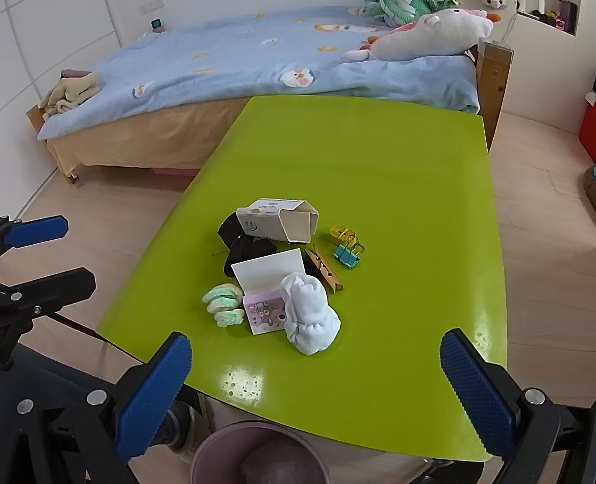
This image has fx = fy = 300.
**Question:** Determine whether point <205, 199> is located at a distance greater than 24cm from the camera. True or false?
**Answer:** true

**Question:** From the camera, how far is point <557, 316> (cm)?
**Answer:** about 55.1cm

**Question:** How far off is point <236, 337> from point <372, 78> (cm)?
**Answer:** about 55.0cm

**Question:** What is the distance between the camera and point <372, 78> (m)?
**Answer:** about 0.542m

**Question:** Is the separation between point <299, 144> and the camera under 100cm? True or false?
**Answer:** true

